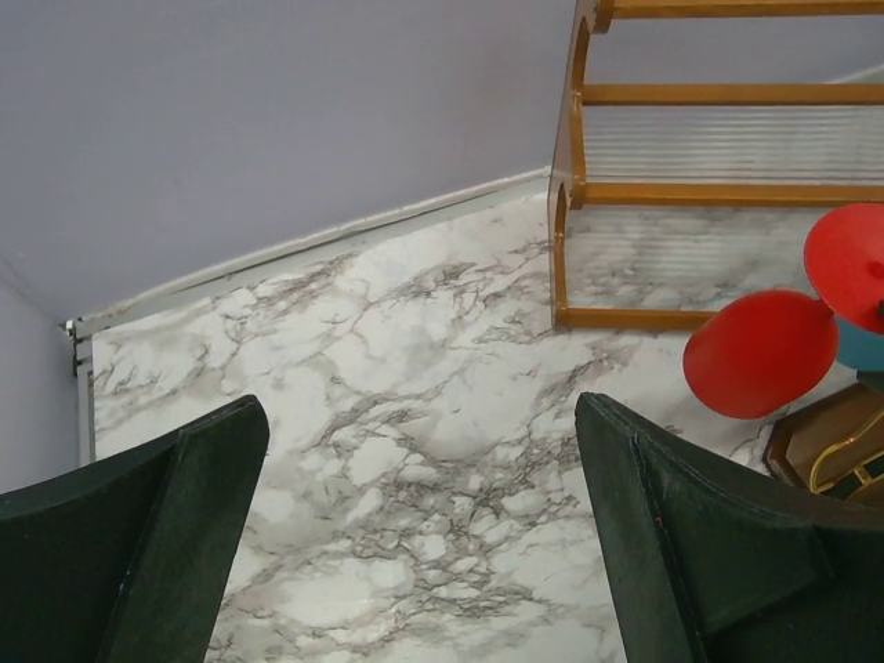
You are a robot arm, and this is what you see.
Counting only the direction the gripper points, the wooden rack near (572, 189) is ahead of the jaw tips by 29.8 cm.
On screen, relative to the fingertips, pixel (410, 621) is lower.
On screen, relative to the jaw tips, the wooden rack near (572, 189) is higher.
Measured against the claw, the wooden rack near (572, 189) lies right.
